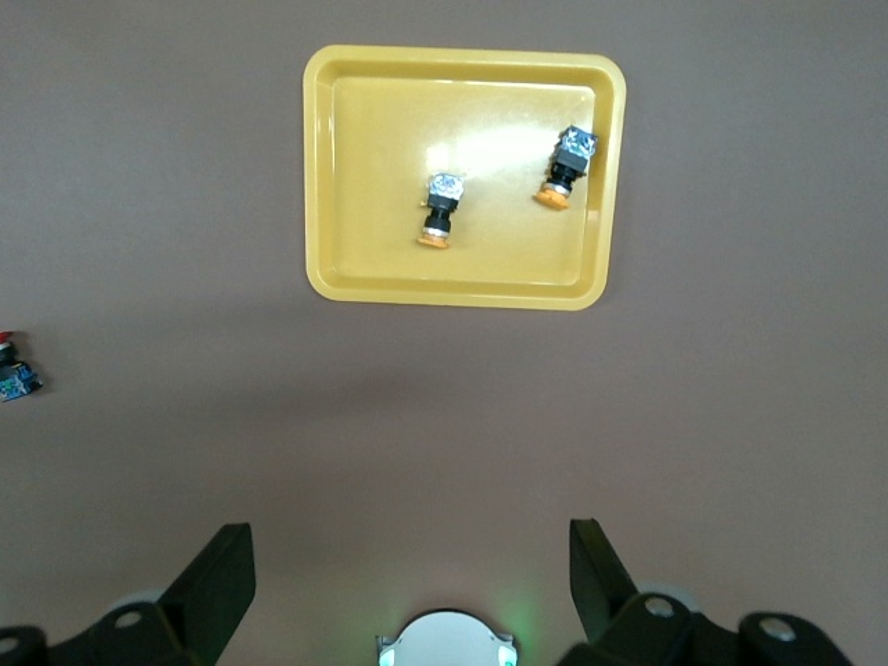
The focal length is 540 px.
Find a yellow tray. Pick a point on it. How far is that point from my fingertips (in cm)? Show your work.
Where the fingertips would meet: at (411, 530), depth ≈ 16.4 cm
Yellow tray: at (396, 117), depth ≈ 58.0 cm
Forward = object depth - fingertip depth = 58.0 - 16.4 = 41.6 cm
Right of the fingertips ≈ -4.5 cm
Down from the fingertips ≈ -29.6 cm
Distance = √(forward² + right² + down²) = √(41.6² + (-4.5)² + (-29.6)²) = 51.3 cm
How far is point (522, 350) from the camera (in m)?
0.634
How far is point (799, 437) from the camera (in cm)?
64.9
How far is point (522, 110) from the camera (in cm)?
57.4
